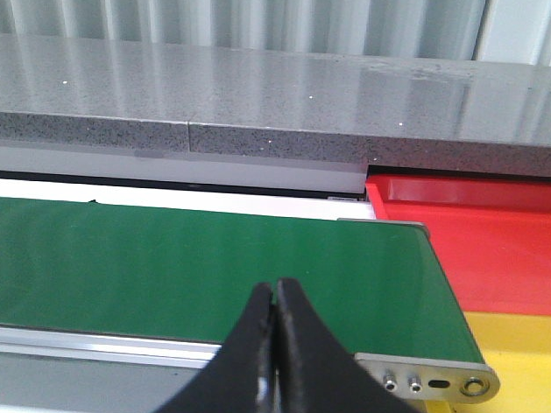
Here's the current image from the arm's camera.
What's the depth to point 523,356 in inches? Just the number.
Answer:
13.3
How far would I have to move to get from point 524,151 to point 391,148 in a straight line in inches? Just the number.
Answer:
5.8
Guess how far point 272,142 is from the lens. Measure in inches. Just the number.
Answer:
20.3
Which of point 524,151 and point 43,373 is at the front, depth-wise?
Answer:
point 43,373
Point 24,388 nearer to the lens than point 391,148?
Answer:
Yes
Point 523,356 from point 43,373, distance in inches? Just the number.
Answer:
13.4
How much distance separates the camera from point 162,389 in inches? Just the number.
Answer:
10.6
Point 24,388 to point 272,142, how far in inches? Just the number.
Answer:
13.6
